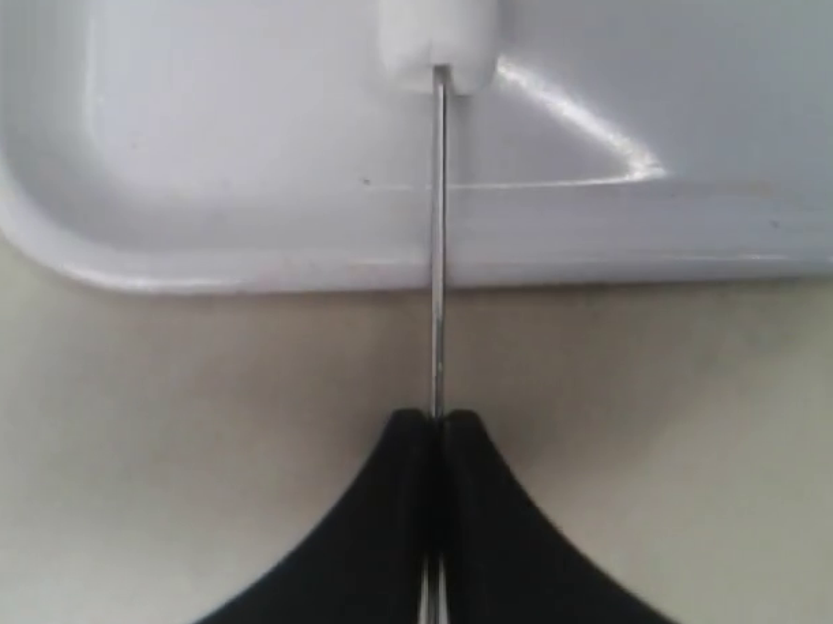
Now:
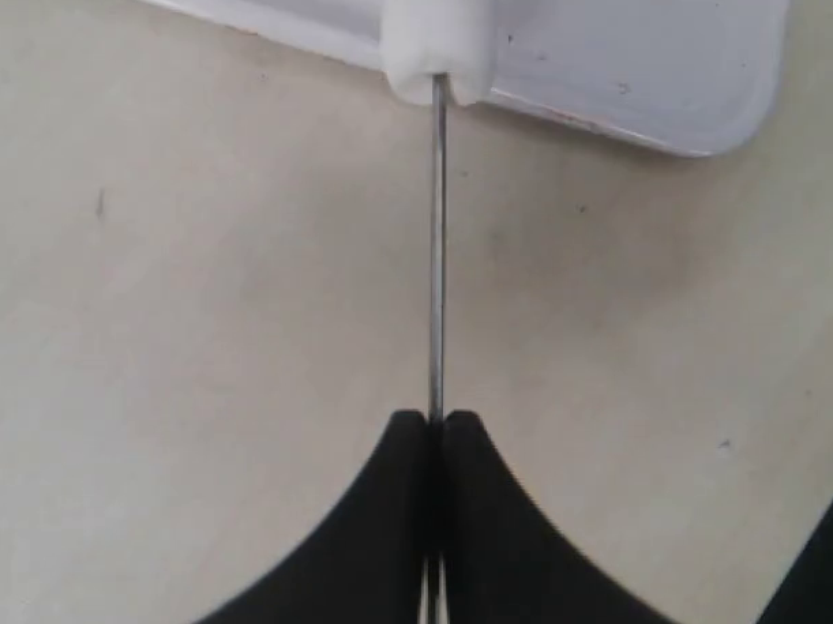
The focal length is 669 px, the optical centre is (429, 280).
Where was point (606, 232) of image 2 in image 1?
out of view
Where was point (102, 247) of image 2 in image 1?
hidden
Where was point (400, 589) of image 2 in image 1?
on the gripper
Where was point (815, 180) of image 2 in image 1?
out of view
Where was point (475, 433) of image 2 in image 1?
on the gripper
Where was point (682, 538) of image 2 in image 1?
out of view
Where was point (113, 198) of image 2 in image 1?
hidden
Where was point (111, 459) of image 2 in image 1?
out of view
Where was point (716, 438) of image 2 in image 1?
out of view
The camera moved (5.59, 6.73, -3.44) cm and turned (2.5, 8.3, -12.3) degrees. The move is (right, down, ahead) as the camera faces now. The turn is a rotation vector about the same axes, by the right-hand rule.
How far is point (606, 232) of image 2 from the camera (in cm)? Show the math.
Same point in image 1: out of view, so can't triangulate
Estimated depth: about 19.8 cm
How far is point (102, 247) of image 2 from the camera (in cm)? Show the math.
Same point in image 1: hidden, so can't triangulate
Estimated depth: about 15.7 cm
